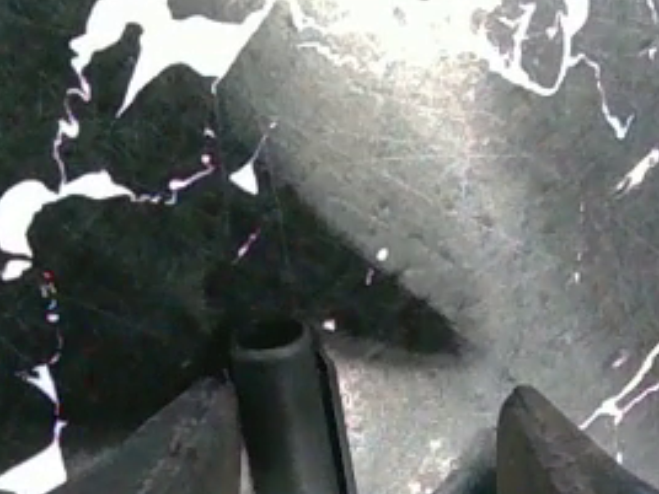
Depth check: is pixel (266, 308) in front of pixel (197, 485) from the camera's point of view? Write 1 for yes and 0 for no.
0
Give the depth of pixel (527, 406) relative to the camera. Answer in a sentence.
Looking through the camera, pixel (527, 406) is about 13cm away.
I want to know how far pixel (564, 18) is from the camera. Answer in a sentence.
The range from the camera to pixel (564, 18) is 14cm.
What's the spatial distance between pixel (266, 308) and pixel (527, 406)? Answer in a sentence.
From pixel (266, 308) to pixel (527, 406) it is 4cm.
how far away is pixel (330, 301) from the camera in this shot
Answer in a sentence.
Pixel (330, 301) sits 15cm from the camera.
